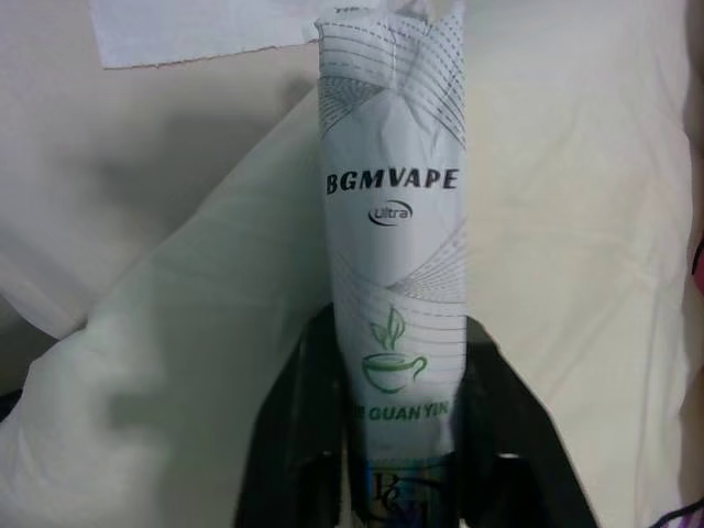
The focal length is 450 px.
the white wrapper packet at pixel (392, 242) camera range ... 7 cm
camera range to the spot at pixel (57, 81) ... 14 cm
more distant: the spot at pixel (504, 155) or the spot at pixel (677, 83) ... the spot at pixel (677, 83)
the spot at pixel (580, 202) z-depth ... 13 cm
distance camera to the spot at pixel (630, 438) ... 14 cm
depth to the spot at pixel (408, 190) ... 7 cm
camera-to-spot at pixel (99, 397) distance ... 11 cm
